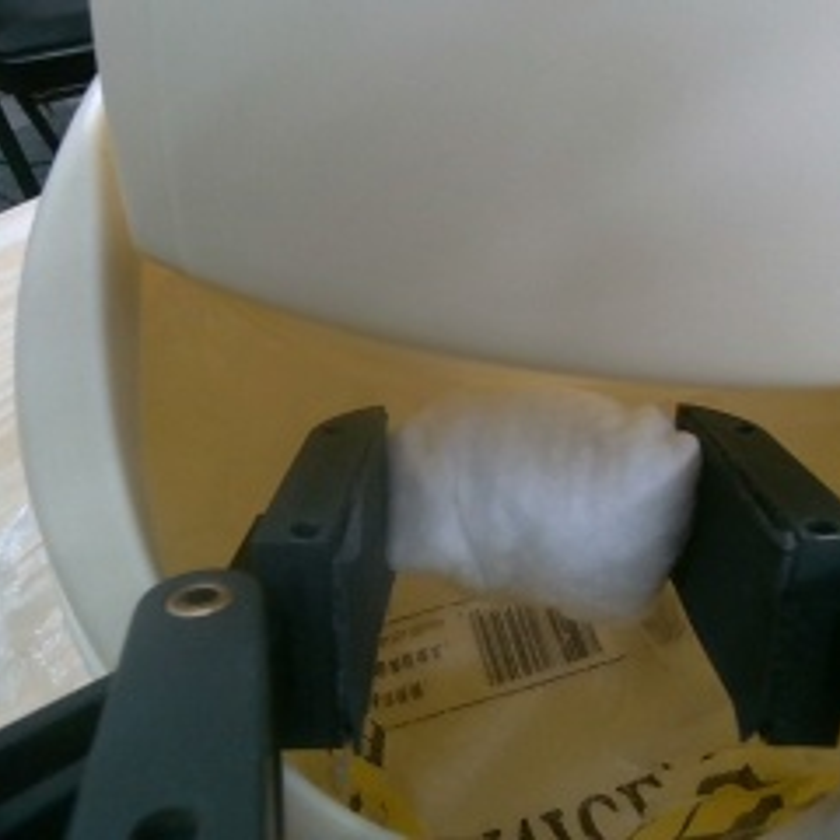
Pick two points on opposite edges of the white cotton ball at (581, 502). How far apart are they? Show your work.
Physical size ≈ 3.7 cm
Edges: (392, 463), (686, 525)
Size in pixels = √((686 − 392)² + (525 − 463)²) = 300 px
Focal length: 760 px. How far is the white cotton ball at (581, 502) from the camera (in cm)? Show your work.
Distance = focal length × physical size / size in pixels = 760 × 3.7 / 300 = 9.4 cm
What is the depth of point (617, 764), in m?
0.20
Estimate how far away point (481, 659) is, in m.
0.22
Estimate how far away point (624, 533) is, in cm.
9.1
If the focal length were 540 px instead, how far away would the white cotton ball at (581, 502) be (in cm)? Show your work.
Distance = focal length × physical size / size in pixels = 540 × 3.7 / 300 = 6.7 cm
